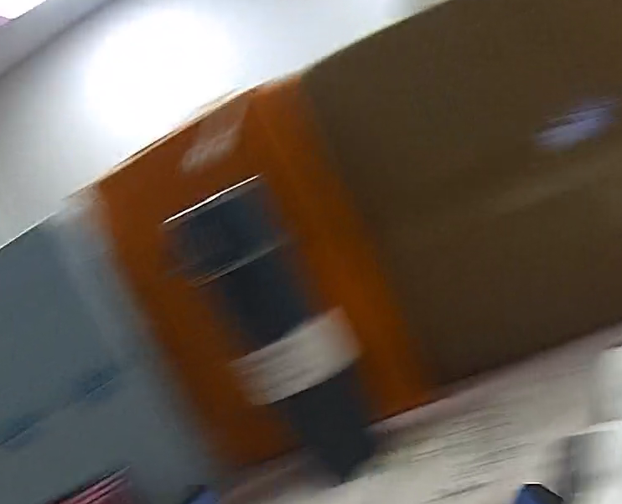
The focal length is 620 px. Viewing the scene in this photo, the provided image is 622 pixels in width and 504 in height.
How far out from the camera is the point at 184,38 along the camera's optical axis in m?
3.91

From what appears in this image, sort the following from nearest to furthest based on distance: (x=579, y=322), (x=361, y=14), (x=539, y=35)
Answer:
(x=539, y=35)
(x=579, y=322)
(x=361, y=14)

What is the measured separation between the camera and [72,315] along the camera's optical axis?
18.81 inches

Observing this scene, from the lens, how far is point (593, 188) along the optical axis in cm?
43.5

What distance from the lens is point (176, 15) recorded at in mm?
3899

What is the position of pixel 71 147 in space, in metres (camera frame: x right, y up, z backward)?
(-1.625, 0.745, -4.035)

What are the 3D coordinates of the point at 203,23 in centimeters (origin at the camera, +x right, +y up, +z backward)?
(-71.4, 151.3, -389.3)

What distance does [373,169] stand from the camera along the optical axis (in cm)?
47.5

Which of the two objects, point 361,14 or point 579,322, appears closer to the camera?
point 579,322

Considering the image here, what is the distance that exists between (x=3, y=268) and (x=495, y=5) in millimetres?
425

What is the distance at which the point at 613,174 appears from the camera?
0.43 metres

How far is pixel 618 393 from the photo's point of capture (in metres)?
0.32

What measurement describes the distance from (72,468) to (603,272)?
18.24 inches

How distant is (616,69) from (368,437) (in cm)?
32.5

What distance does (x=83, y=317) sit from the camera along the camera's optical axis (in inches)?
18.85

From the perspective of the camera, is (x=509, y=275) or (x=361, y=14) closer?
(x=509, y=275)

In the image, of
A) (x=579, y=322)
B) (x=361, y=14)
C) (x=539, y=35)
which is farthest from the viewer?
(x=361, y=14)

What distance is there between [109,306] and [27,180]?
13.376ft

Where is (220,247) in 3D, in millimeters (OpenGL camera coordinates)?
(-60, 4, -417)

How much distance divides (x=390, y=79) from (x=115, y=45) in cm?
396.4

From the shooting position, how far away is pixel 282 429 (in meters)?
0.52

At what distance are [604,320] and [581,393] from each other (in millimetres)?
112
